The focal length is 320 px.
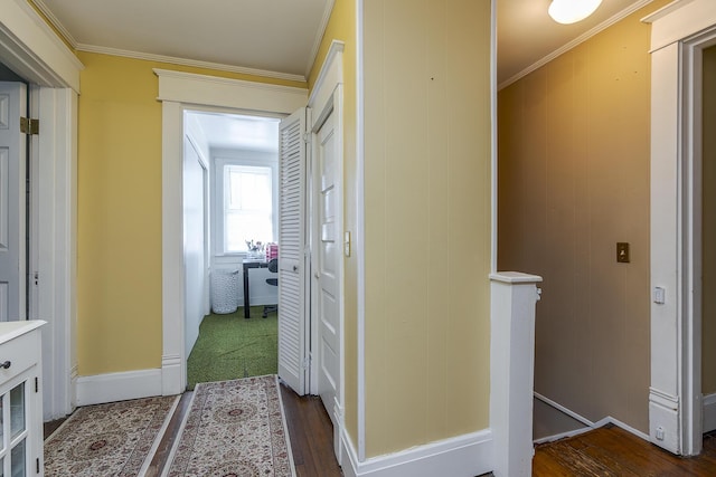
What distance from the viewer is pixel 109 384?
7.34 ft

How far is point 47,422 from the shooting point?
2.00m

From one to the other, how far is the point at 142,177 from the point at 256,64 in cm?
119

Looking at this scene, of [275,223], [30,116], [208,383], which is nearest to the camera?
[30,116]

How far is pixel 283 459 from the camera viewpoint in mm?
1681

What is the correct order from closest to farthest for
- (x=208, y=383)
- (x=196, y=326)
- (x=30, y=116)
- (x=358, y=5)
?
(x=358, y=5) → (x=30, y=116) → (x=208, y=383) → (x=196, y=326)

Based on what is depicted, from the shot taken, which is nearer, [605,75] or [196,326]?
[605,75]

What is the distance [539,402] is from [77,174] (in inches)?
151

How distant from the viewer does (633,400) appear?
1928mm

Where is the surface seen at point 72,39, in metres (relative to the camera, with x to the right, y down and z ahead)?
(-1.88, -1.31, 2.12)

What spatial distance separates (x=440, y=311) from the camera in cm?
152

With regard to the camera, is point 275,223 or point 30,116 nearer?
point 30,116

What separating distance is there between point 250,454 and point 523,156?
287 centimetres

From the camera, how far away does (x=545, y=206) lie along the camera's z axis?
8.27 feet

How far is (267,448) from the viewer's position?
1772 mm

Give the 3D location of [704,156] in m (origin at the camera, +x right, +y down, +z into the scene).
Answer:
(1.92, -0.45, 1.78)

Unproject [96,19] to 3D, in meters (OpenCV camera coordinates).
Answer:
(-1.59, -1.33, 1.96)

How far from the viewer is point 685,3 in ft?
5.45

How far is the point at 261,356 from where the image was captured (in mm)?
3115

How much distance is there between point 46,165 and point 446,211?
2443mm

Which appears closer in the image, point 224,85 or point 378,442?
point 378,442

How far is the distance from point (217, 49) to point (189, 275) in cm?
197

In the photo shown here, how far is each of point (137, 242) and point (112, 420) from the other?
1155mm
